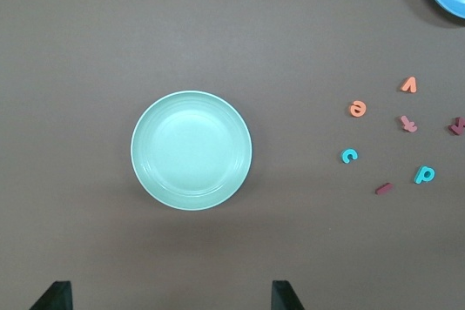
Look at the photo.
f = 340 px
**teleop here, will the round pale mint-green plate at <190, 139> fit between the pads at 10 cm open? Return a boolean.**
false

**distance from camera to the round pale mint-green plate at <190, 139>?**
57.1 cm

